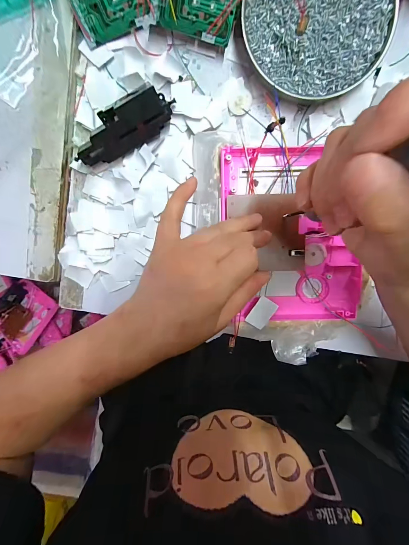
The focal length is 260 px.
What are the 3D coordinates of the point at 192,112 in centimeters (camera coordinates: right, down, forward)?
(-1.2, -15.6, 25.2)

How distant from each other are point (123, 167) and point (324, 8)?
9.38 inches

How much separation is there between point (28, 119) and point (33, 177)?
0.177 ft

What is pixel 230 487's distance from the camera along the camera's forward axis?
177 mm

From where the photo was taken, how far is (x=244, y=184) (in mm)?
248

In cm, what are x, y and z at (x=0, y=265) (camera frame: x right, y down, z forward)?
(-21.9, -0.7, 27.9)

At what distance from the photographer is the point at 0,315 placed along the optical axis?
2.102 ft

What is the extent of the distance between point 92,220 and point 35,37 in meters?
0.170

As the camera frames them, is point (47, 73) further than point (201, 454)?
Yes

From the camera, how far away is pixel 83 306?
11.80 inches

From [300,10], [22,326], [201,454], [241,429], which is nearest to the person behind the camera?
[201,454]

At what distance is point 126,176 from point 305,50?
0.686 feet

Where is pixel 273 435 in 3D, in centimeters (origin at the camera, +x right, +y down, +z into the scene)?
(5.7, 13.4, 21.3)

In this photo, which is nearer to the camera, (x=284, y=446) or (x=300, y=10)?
(x=284, y=446)

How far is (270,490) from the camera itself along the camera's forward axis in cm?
18.0

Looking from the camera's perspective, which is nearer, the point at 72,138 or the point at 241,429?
the point at 241,429

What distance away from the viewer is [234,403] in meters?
0.304

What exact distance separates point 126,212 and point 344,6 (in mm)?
280

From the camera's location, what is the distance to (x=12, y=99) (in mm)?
248

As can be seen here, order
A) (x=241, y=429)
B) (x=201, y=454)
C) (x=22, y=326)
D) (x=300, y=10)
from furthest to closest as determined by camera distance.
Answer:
1. (x=22, y=326)
2. (x=300, y=10)
3. (x=241, y=429)
4. (x=201, y=454)

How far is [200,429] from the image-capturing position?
0.708ft

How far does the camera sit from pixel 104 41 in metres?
0.248

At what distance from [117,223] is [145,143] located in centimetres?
8.4
